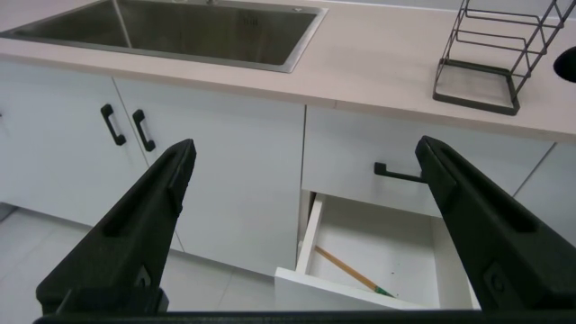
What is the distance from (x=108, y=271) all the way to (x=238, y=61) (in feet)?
1.789

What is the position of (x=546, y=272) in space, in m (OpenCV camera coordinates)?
(0.061, 0.025, 0.068)

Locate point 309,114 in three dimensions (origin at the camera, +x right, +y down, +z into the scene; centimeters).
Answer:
(4.0, -8.8, 51.2)

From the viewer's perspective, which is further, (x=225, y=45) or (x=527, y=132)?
(x=225, y=45)

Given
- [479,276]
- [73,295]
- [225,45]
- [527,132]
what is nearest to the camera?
[73,295]

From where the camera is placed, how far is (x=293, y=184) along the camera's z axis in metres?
0.636

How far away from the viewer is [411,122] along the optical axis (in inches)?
18.55

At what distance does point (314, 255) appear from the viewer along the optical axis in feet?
2.349

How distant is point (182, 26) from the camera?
0.920 m

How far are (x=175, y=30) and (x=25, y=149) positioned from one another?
1.839 ft

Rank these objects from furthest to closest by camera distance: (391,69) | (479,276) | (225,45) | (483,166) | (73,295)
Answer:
(225,45), (391,69), (483,166), (479,276), (73,295)

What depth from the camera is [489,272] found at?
0.279 feet

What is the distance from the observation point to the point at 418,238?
757mm

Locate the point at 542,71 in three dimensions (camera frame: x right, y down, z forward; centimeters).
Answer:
(49.6, -18.1, 56.2)

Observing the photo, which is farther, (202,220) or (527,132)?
(202,220)

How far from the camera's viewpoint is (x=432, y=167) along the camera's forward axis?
0.120 m

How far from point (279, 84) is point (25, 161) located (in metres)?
0.864

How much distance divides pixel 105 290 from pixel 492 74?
0.660 metres

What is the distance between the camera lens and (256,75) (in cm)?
52.4

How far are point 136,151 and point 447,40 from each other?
0.775 metres

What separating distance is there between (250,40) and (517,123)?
71.8 centimetres

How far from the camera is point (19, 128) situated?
0.776 m

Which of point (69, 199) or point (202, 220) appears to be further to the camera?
point (69, 199)
